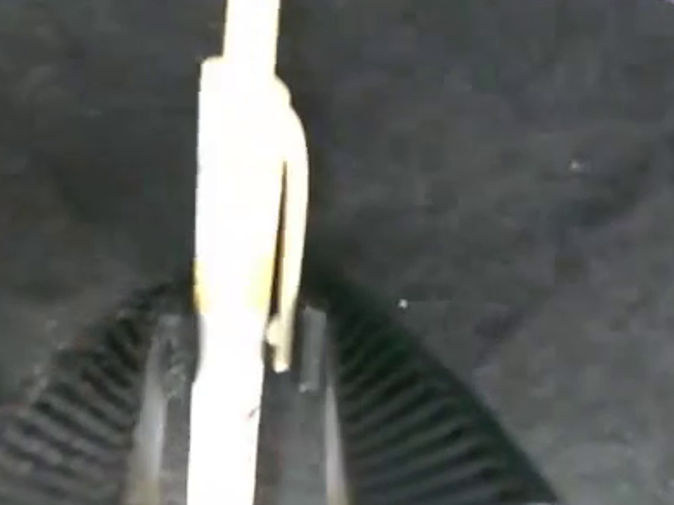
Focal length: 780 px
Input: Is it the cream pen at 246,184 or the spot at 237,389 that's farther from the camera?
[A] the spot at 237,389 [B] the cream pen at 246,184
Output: A
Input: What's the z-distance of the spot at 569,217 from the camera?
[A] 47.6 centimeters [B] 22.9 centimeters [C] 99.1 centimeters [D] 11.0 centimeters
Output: D
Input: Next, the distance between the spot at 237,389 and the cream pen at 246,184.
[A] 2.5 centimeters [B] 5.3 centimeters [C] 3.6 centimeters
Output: C
